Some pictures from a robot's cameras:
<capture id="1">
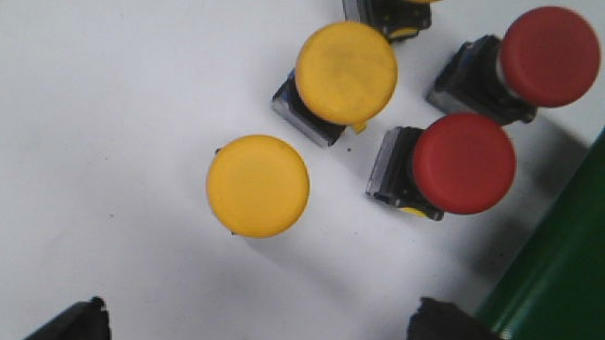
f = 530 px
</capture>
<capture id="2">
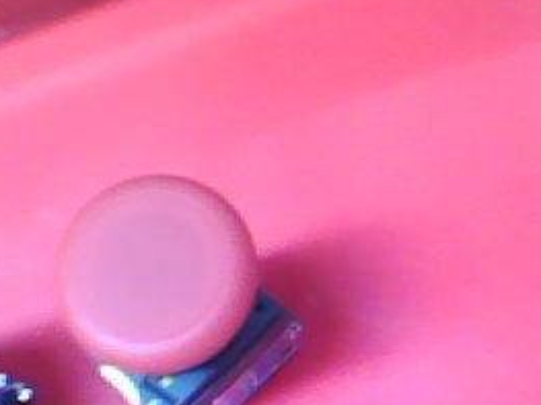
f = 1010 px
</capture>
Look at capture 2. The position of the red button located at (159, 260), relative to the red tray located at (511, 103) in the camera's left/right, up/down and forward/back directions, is 8.9 cm left, 4.5 cm down and 7.7 cm back.
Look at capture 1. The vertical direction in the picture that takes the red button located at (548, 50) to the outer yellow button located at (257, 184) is down.
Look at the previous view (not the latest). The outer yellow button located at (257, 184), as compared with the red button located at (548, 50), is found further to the left in the image.
